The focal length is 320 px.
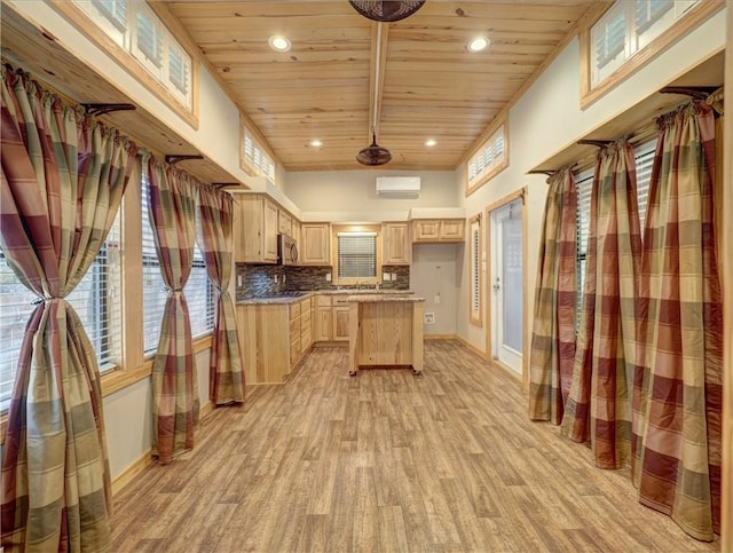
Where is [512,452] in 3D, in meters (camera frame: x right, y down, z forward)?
(1.06, 1.28, 2.30)

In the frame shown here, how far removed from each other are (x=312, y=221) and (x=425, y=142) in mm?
2471

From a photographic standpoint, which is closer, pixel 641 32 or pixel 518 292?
pixel 641 32

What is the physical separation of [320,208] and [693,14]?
5.34m

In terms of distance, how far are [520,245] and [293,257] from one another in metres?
3.37

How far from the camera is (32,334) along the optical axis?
137 cm

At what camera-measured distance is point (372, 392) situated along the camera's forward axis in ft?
11.6

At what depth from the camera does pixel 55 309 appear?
55.6 inches

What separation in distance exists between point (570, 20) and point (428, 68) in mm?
1181

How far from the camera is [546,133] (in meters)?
3.09

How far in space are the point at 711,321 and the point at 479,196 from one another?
12.5 feet

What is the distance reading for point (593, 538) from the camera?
1.56 meters

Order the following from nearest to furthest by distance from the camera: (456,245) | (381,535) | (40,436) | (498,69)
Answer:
1. (40,436)
2. (381,535)
3. (498,69)
4. (456,245)

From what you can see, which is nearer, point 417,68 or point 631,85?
point 631,85

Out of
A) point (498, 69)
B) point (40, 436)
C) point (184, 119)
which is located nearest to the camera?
point (40, 436)

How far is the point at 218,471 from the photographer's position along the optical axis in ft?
6.98

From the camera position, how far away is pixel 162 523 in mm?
1687

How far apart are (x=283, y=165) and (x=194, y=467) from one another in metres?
5.07

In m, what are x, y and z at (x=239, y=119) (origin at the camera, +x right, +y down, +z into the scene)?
(-1.52, -1.89, 3.82)

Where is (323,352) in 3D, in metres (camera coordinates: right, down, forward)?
(-0.74, 1.29, 5.43)

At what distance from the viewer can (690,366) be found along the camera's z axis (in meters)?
1.57

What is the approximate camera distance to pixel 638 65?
79.4 inches

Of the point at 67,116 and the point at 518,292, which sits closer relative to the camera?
the point at 67,116
